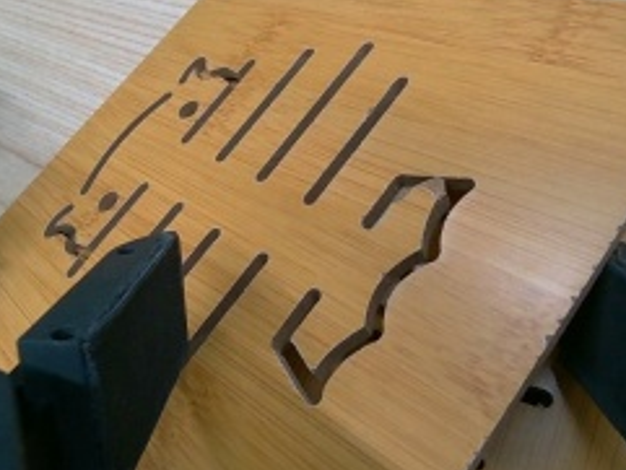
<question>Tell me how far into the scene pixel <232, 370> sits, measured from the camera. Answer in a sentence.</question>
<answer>Its depth is about 3.5 in.</answer>
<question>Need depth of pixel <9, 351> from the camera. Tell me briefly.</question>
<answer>Close to 4.5 in.</answer>
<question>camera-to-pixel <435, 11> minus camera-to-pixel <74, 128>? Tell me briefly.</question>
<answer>Estimated -1.9 in.</answer>
